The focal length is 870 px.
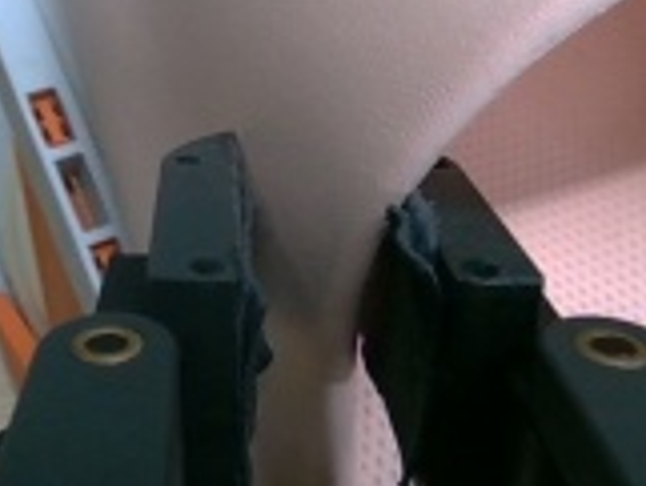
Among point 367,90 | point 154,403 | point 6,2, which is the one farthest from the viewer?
point 6,2

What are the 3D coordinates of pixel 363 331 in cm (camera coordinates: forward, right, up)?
(10.0, 0.4, -1.0)

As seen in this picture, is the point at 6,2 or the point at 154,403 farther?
the point at 6,2

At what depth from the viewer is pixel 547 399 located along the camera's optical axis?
75mm

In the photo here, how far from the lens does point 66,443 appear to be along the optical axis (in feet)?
0.199

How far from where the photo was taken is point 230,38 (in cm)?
10.8

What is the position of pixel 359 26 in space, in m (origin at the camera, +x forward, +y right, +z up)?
(0.096, 0.004, 0.024)

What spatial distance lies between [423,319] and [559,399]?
17 millimetres

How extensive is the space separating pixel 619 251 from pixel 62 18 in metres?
0.115

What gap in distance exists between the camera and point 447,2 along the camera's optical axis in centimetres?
9.2

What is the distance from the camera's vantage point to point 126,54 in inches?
5.01

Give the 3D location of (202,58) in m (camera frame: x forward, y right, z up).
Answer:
(0.113, -0.016, 0.024)

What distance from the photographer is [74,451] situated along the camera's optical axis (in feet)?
0.198

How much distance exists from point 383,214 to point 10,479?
0.050 meters

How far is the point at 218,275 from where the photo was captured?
78 millimetres

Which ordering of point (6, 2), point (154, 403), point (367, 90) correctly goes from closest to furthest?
point (154, 403), point (367, 90), point (6, 2)

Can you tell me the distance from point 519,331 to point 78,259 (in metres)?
0.069

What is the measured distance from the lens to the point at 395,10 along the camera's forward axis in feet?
0.308

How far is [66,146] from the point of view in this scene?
13.0 cm

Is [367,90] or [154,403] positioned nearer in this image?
[154,403]

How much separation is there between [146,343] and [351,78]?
3.9 centimetres
